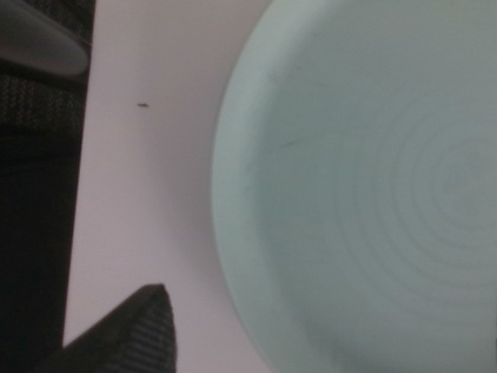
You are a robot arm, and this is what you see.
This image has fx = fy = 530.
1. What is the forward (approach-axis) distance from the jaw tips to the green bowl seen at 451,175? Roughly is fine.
3 in.
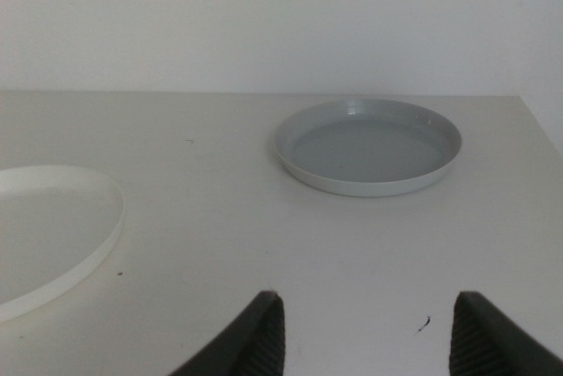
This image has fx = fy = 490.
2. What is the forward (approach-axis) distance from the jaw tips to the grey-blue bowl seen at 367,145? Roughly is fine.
16 in.
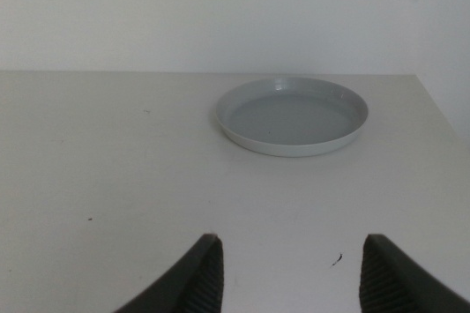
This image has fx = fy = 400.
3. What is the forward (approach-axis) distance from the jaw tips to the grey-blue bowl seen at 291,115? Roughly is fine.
16 in.
